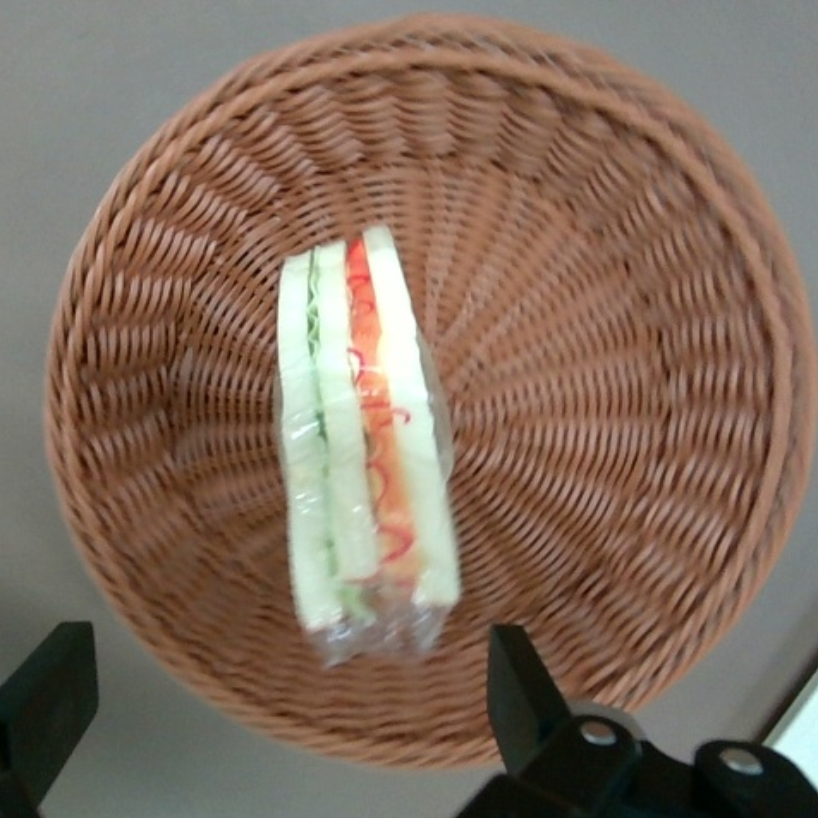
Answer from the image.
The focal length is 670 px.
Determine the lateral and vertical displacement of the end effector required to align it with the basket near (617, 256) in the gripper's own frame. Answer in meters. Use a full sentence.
To line the gripper up with the basket near (617, 256) in its own frame, it should move 0.125 m right and 0.100 m up.

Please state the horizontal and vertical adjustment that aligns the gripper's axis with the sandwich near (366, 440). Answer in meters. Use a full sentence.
Aligning the claw with the sandwich near (366, 440) in the tool frame takes 0.019 m right and 0.038 m up.

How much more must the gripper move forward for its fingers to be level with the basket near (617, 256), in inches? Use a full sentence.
To be level with the basket near (617, 256), the gripper must still advance 5.0 in.

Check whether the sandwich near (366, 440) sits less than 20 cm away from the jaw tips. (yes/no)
Yes

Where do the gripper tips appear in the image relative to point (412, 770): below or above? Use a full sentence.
In the image, the gripper tips are above point (412, 770).

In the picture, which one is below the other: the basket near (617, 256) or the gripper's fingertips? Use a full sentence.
The gripper's fingertips appear below the basket near (617, 256) in the picture.

